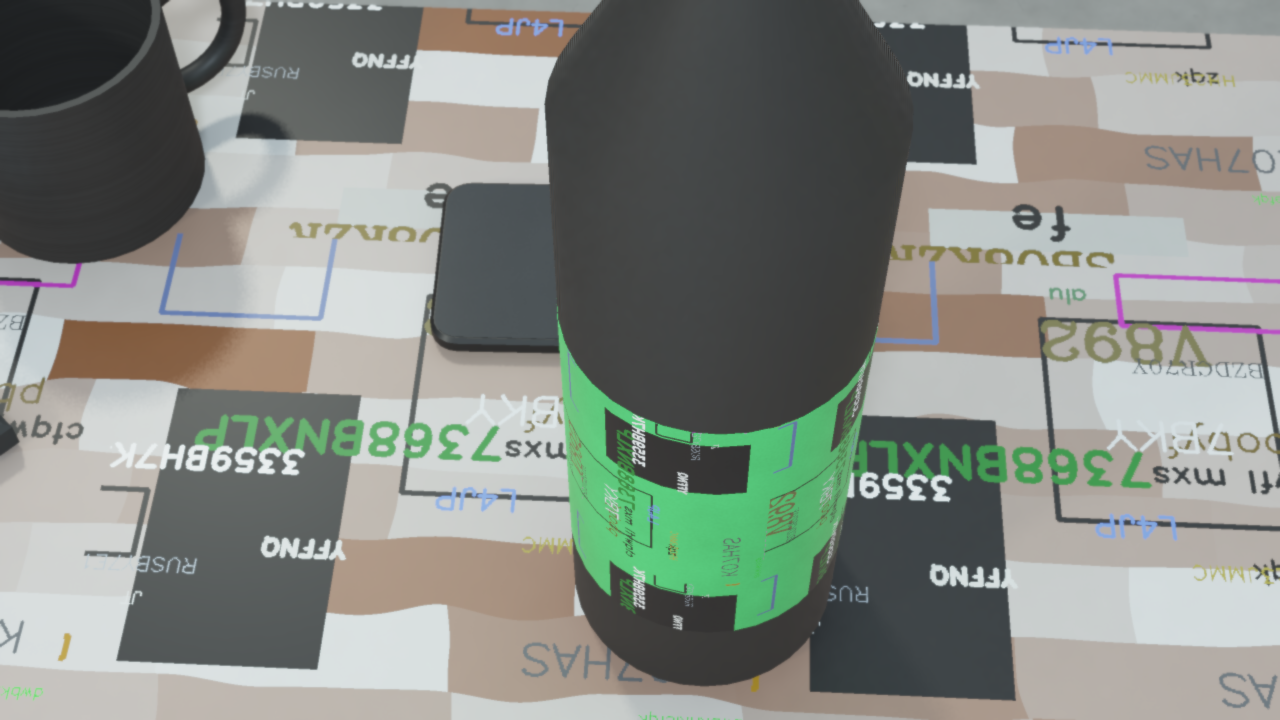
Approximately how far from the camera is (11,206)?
68.2cm

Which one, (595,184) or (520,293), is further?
(520,293)

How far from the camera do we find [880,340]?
2.249 ft

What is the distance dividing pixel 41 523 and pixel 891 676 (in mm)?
297

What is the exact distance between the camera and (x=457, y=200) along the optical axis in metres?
0.713

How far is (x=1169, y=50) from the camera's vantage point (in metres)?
0.769

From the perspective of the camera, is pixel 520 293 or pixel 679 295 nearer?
pixel 679 295

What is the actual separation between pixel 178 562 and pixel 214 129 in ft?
0.649

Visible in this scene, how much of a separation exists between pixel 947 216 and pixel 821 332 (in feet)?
0.921

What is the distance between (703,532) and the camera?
1.712 ft

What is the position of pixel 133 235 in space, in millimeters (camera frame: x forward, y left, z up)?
(703, 193, 47)

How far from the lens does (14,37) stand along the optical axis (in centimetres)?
71.5

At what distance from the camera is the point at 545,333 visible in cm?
67.7

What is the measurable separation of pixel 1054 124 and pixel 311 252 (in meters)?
0.301

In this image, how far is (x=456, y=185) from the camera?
0.728m

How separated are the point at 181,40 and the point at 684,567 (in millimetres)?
366

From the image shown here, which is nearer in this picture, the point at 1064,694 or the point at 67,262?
the point at 1064,694

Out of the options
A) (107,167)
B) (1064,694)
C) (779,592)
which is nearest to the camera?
(779,592)

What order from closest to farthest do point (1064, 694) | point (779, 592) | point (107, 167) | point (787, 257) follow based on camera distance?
point (787, 257)
point (779, 592)
point (1064, 694)
point (107, 167)

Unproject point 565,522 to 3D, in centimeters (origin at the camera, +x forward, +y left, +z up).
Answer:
(64.2, 2.6, -5.6)

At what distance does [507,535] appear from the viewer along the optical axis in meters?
0.639

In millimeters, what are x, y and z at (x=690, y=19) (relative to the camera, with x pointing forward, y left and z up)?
(393, -11, 73)

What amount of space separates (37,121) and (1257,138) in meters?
0.468
